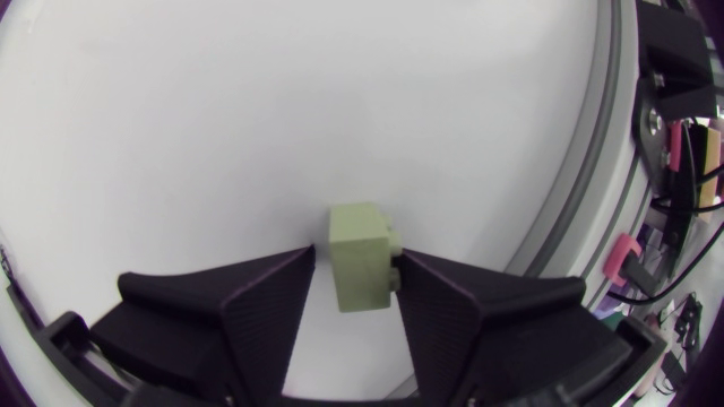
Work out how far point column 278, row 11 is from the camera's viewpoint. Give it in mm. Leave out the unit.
85
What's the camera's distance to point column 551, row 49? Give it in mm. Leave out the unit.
92
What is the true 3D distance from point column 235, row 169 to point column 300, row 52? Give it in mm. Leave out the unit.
55
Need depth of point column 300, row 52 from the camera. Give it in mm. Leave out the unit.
91
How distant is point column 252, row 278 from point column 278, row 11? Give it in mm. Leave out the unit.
98
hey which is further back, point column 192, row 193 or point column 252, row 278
point column 192, row 193
